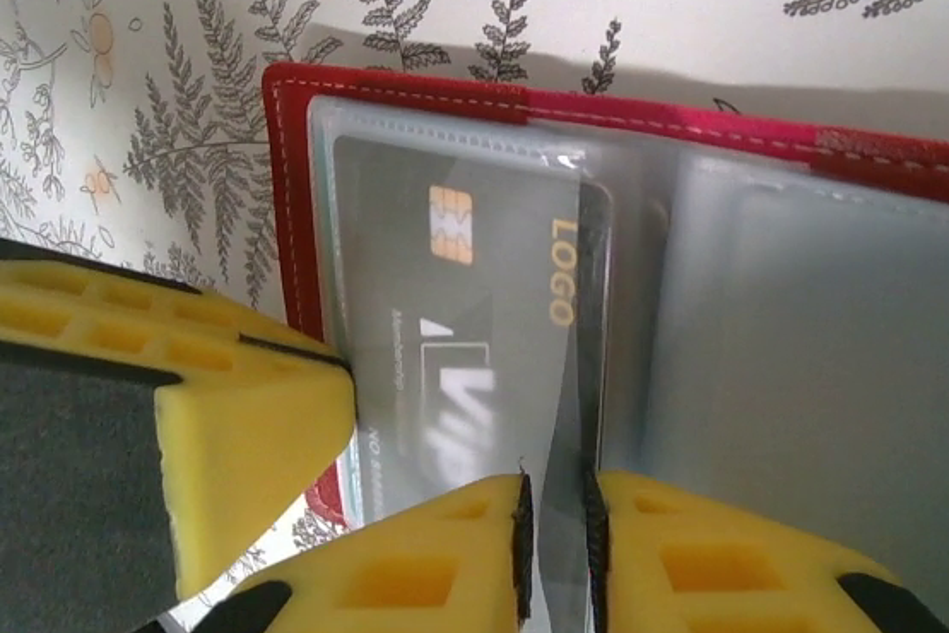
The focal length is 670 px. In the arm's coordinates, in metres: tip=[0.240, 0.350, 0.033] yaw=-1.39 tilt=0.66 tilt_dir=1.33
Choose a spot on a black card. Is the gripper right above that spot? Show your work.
Black card: at (462, 334)
Where the gripper would land: (628, 446)
Error right in the image ≈ -0.028 m
Error up in the image ≈ 0.016 m
Image right, in the arm's axes = (cos(yaw), sin(yaw)) = (cos(-1.39), sin(-1.39)) = (0.180, -0.984)
Image up, in the arm's axes = (-sin(yaw), cos(yaw)) = (0.984, 0.180)
Move = error right × image right + error up × image up = -0.028 × (0.180, -0.984) + 0.016 × (0.984, 0.180) = (0.011, 0.030) m
Goal = tip + move = (0.240, 0.350) + (0.011, 0.030) = (0.251, 0.380) m
Length of the move = √(0.011² + 0.030²) = 0.032 m
Lined up (within 0.02 m)? 0.032 ≥ 0.02, so no
